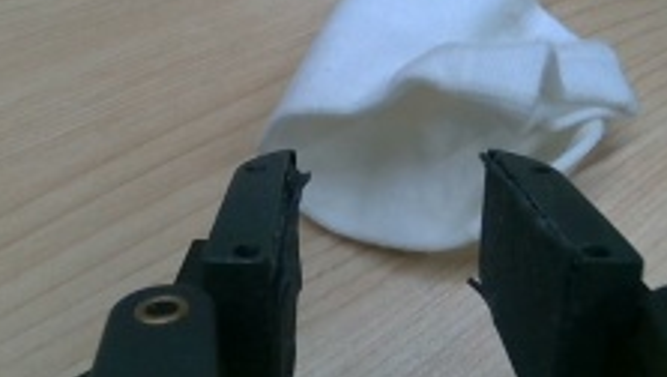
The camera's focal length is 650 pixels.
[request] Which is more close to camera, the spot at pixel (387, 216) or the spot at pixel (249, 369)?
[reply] The spot at pixel (249, 369)
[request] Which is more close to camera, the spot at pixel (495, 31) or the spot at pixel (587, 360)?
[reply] The spot at pixel (587, 360)
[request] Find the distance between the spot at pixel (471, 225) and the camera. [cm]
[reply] About 16.2 centimeters
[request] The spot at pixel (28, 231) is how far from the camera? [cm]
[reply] About 17.8 centimeters
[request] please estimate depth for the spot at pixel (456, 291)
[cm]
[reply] About 16.3 centimeters
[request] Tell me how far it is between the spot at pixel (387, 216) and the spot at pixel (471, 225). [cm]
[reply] About 2.1 centimeters
